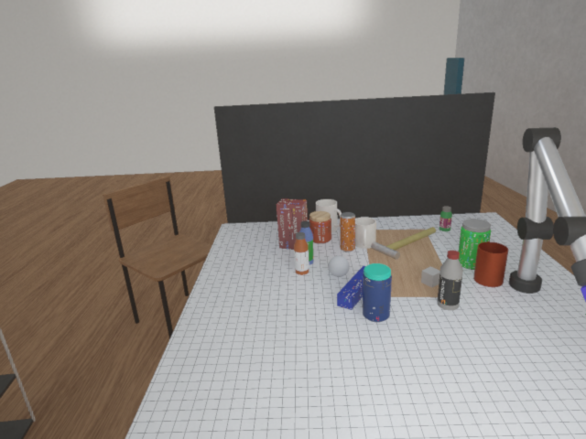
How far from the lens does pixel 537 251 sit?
1130 mm

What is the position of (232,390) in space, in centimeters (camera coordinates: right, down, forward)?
(-13.1, 36.6, 88.3)

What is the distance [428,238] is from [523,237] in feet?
1.39

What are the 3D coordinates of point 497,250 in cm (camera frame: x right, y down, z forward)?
(61.1, 9.2, 123.0)

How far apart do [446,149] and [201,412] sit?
1.47 metres

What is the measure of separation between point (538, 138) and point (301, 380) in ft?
2.78

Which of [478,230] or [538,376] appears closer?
[538,376]

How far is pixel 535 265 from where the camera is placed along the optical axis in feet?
3.76

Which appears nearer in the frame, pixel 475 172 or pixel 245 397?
pixel 245 397

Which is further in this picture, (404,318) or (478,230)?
(478,230)

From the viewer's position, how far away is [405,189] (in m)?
1.88

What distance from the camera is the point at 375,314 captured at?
106.1 centimetres

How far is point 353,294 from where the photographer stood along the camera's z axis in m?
1.12

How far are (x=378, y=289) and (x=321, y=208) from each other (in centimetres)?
60.7

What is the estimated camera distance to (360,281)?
118.9 cm

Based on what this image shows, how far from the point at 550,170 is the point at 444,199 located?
912 millimetres

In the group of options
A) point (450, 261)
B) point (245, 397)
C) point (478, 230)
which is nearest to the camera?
point (245, 397)

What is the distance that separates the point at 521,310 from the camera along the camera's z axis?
1.09 meters

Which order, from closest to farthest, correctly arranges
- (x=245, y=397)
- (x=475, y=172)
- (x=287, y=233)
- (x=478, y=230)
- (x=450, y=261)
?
(x=245, y=397) → (x=450, y=261) → (x=478, y=230) → (x=287, y=233) → (x=475, y=172)

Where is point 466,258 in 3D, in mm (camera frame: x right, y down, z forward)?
(545, 122, 1294)

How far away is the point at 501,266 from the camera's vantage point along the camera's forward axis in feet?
3.87

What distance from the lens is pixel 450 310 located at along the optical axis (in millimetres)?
1108

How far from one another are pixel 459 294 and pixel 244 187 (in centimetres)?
108.8
